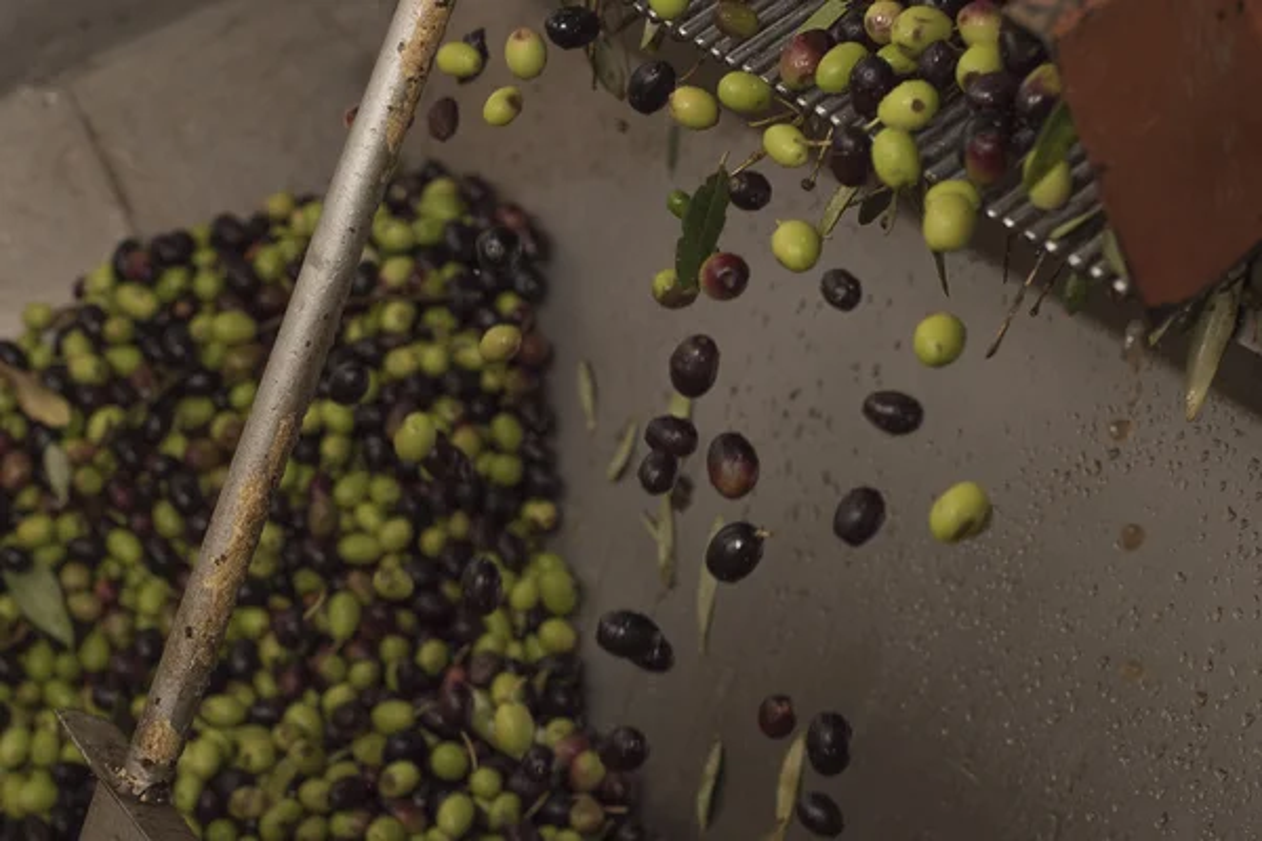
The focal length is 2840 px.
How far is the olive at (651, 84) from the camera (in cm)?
109.6
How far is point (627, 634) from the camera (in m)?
1.183
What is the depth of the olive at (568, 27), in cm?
109.0
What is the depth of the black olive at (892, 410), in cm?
112.6
